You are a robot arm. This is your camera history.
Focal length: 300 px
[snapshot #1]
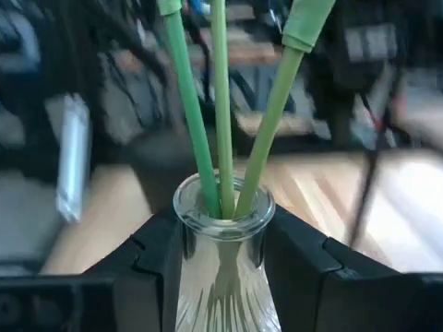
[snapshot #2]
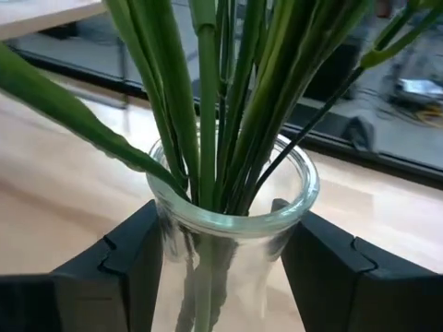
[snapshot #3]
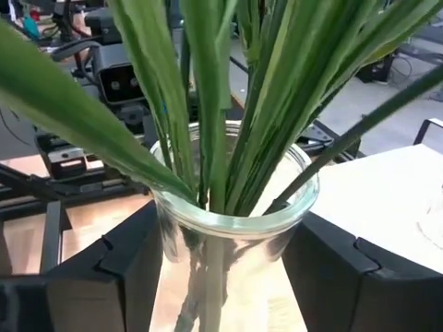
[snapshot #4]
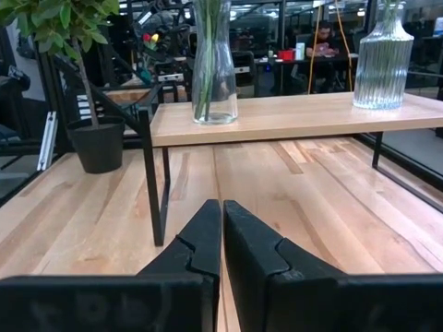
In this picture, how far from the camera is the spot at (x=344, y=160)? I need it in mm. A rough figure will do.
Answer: Seen from the camera, the spot at (x=344, y=160) lies at a depth of 631mm.
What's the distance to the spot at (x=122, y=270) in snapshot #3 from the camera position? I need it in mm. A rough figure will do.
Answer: The spot at (x=122, y=270) in snapshot #3 has a depth from the camera of 62mm.
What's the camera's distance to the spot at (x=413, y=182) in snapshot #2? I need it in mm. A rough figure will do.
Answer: The spot at (x=413, y=182) in snapshot #2 lies at roughly 387mm from the camera.
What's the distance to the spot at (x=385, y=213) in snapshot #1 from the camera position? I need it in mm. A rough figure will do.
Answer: Looking through the camera, the spot at (x=385, y=213) in snapshot #1 is about 344mm away.
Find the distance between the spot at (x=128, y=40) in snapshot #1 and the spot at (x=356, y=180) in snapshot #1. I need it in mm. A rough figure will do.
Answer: In the real scene, the spot at (x=128, y=40) in snapshot #1 and the spot at (x=356, y=180) in snapshot #1 are separated by 338mm, point to point.
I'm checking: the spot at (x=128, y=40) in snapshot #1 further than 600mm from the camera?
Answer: no
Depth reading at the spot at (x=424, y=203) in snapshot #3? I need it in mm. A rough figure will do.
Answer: The camera depth at the spot at (x=424, y=203) in snapshot #3 is 272mm.
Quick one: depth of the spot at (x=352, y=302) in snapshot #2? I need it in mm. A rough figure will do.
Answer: The z-distance from the camera to the spot at (x=352, y=302) in snapshot #2 is 63mm.
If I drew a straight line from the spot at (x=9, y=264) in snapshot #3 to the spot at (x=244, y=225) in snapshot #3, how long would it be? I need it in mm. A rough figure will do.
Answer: Between the spot at (x=9, y=264) in snapshot #3 and the spot at (x=244, y=225) in snapshot #3, the distance is 416mm.
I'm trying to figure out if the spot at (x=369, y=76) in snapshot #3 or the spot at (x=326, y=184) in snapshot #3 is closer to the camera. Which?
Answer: Looking at the spot at (x=369, y=76) in snapshot #3 and the spot at (x=326, y=184) in snapshot #3, the camera sits closer to the spot at (x=326, y=184) in snapshot #3.
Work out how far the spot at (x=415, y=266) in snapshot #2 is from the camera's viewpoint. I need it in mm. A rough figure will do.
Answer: The spot at (x=415, y=266) in snapshot #2 has a depth from the camera of 64mm.
